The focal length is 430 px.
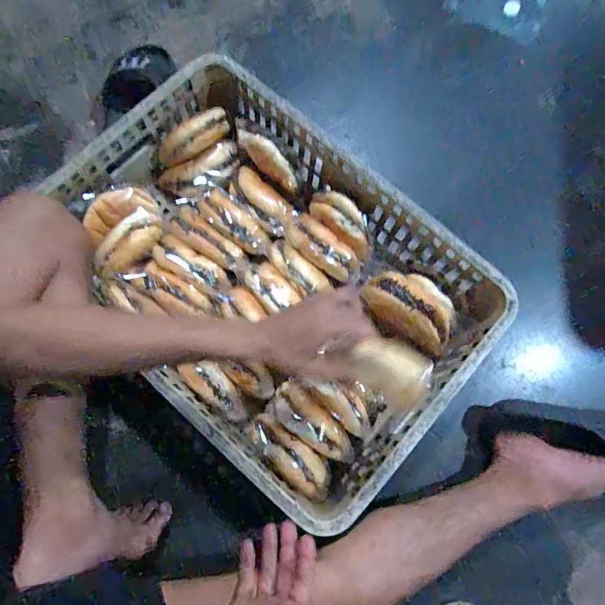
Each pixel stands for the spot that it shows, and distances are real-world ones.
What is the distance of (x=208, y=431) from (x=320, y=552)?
19.9 centimetres

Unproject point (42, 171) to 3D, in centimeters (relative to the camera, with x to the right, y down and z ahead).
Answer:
(-38.0, -19.1, 62.2)

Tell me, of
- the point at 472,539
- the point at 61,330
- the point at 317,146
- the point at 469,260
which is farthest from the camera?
the point at 317,146

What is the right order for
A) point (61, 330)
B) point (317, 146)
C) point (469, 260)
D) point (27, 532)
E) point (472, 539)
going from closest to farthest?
point (61, 330) → point (27, 532) → point (472, 539) → point (469, 260) → point (317, 146)

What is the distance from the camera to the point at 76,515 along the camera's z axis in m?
0.474

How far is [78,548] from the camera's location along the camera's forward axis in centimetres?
46.3

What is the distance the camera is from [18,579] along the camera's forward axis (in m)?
0.431

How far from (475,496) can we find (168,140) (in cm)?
70.0

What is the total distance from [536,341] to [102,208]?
2.563ft

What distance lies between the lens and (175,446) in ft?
1.731

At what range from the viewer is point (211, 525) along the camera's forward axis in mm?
501

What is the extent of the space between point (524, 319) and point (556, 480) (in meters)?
0.307

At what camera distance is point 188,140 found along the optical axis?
2.257 feet

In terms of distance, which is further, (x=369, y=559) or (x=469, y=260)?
(x=469, y=260)

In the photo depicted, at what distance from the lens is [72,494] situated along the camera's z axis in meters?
0.480

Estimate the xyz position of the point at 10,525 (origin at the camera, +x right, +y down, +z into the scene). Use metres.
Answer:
(-0.308, 0.234, 0.448)

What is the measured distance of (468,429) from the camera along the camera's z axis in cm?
68.7

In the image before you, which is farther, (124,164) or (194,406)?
(124,164)

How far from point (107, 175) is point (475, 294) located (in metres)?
0.616

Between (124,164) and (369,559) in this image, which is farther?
(124,164)

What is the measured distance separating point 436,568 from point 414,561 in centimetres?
4.3

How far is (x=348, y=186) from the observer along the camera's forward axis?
26.76 inches

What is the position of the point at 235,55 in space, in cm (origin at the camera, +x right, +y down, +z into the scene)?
(-10.7, -39.5, 68.0)
